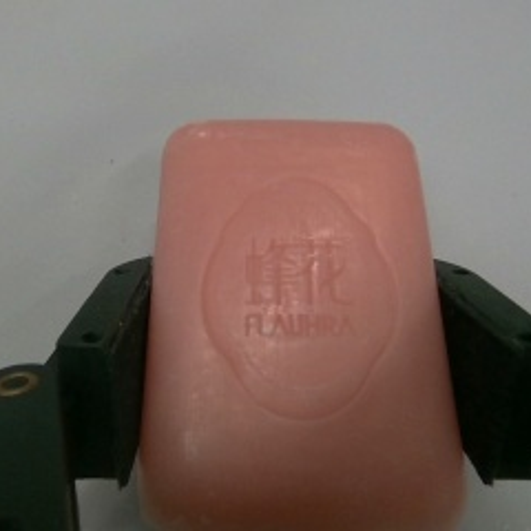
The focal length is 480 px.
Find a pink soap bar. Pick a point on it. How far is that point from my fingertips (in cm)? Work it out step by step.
Where the fingertips would meet: at (275, 297), depth ≈ 11.4 cm
Pink soap bar: at (302, 436), depth ≈ 7.1 cm
Forward = object depth - fingertip depth = 7.1 - 11.4 = -4.3 cm
Right of the fingertips ≈ 0.0 cm
Down from the fingertips ≈ 1.8 cm
Straight-line distance = sqrt(forward^2 + right^2 + down^2) = sqrt((-4.3)^2 + 0.0^2 + 1.8^2) = 4.7 cm
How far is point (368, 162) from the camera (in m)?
0.087
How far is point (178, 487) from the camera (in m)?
0.071
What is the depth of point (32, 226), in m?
0.119
